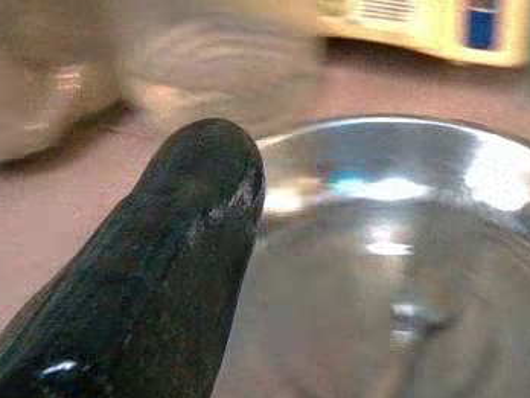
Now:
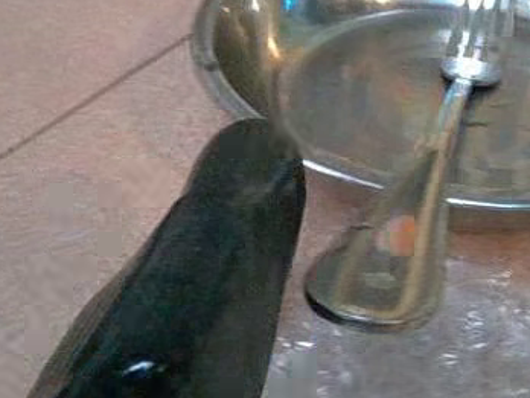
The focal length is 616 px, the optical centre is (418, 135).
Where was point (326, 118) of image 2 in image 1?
[238, 378]
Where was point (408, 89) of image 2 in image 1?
[330, 317]
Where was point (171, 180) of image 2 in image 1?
out of view
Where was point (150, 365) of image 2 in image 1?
on the gripper
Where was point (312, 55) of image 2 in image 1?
hidden
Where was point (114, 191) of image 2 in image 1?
out of view
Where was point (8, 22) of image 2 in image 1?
out of view
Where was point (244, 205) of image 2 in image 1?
on the gripper
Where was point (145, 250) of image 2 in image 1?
on the gripper
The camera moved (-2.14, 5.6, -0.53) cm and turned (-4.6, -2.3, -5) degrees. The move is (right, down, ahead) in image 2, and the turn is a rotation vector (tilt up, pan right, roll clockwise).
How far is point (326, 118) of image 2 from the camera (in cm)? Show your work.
Match in image 1: (238, 378)
Lens distortion: small
Without the rotation = (238, 378) rotated by (4.6, 2.3, 5) degrees = (251, 305)
Disparity in y = 305 - 118 = 187 px
Pixels from centre = 305 - 135 = 170 px
Depth = (focal length * move down - pixels from centre * move ahead) / disparity = (616 * 5.6 - 170 * (-0.53)) / 187 = (3449.6 - (-90.1)) / 187 = 3539.7 / 187 = 18.9 cm
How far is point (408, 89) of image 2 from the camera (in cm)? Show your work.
Match in image 1: (330, 317)
Lens distortion: small
Without the rotation = (330, 317) rotated by (4.6, 2.3, 5) degrees = (344, 257)
Disparity in y = 257 - 89 = 168 px
Pixels from centre = 257 - 135 = 122 px
Depth = (focal length * move down - pixels from centre * move ahead) / disparity = (616 * 5.6 - 122 * (-0.53)) / 168 = (3449.6 - (-64.66)) / 168 = 3514.26 / 168 = 20.9 cm
